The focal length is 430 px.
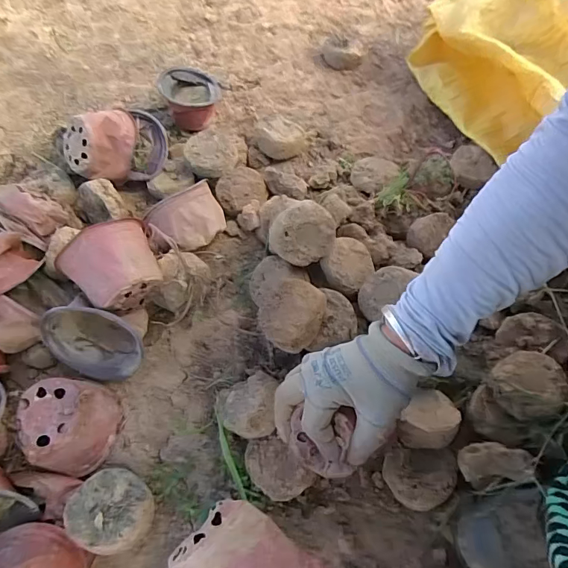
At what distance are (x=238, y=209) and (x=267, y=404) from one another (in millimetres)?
284

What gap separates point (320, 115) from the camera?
72.7 centimetres

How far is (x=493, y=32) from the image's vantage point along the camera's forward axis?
0.61m

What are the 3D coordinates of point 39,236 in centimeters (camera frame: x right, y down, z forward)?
(-31.2, -6.0, 54.2)

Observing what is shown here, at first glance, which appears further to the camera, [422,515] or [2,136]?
[2,136]

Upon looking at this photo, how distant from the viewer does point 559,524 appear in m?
0.25

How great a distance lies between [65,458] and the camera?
426mm

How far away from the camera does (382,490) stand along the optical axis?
0.44m

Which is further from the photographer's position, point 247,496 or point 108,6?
point 108,6

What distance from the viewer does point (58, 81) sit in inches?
30.80

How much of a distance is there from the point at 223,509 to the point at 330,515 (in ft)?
0.58

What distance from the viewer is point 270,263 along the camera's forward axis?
20.35 inches

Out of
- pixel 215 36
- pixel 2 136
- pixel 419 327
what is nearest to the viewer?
pixel 419 327

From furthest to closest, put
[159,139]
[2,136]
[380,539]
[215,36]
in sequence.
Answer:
1. [215,36]
2. [2,136]
3. [159,139]
4. [380,539]

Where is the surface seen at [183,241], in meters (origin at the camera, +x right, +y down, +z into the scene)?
(-0.124, -0.053, 0.529)

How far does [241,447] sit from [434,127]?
0.61m

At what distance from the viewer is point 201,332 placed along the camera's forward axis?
52.6 cm

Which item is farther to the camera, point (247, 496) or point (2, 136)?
point (2, 136)

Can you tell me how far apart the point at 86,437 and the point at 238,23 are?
82.6 cm

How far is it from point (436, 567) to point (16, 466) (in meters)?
0.43

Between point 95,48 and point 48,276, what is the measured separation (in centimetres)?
53.4

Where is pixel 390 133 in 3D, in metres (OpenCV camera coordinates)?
(0.178, -0.250, 0.708)

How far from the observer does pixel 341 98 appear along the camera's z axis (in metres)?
0.75
